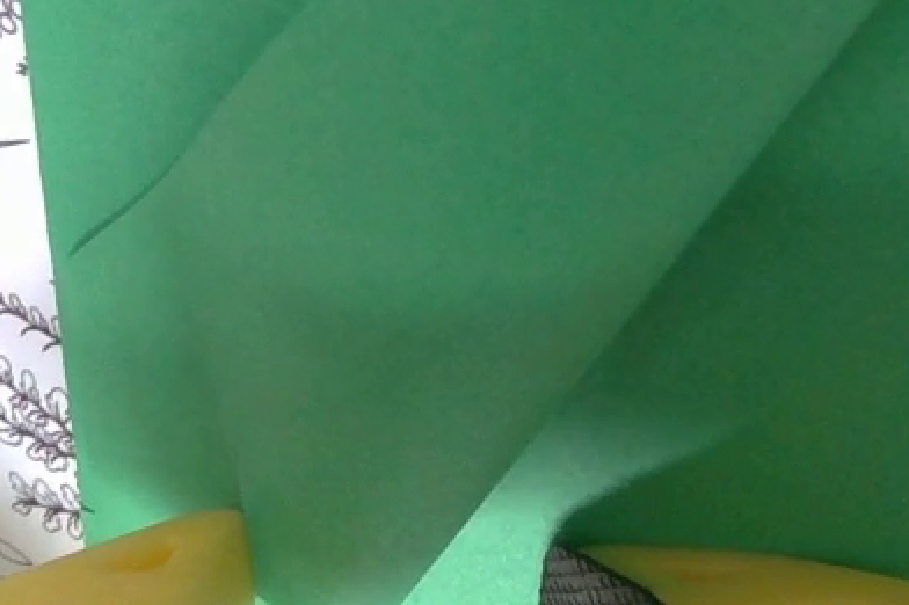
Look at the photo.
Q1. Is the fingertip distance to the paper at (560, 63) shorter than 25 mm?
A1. Nope.

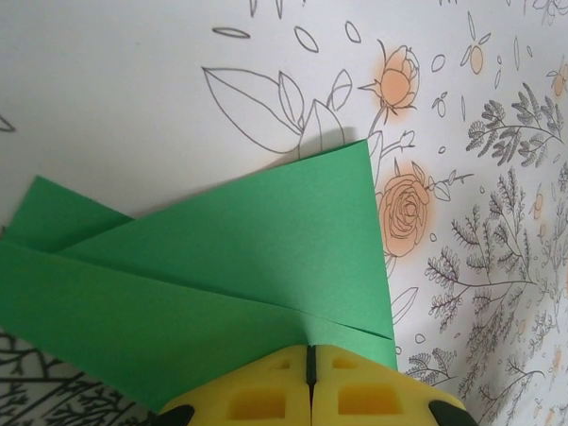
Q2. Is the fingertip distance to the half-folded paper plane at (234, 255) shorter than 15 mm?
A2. Nope.

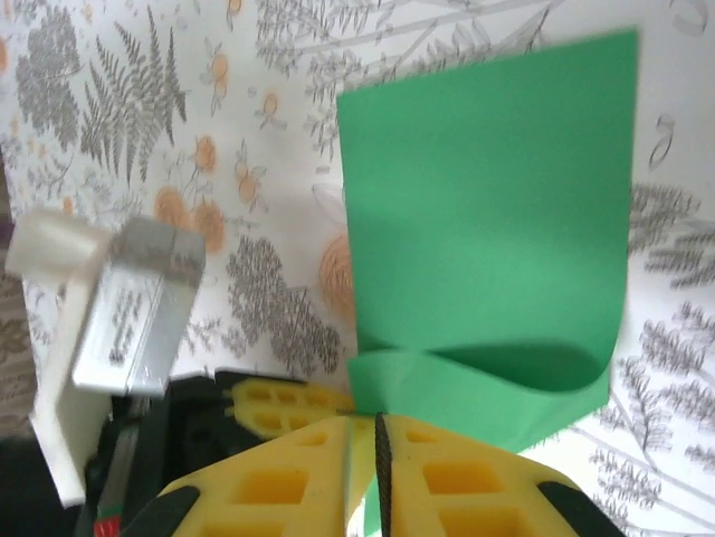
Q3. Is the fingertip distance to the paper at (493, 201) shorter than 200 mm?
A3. Yep.

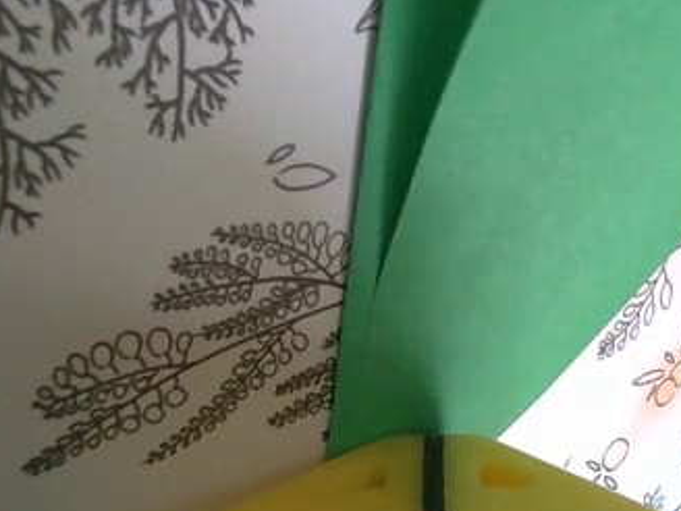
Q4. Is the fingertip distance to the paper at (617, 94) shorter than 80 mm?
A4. Yep.

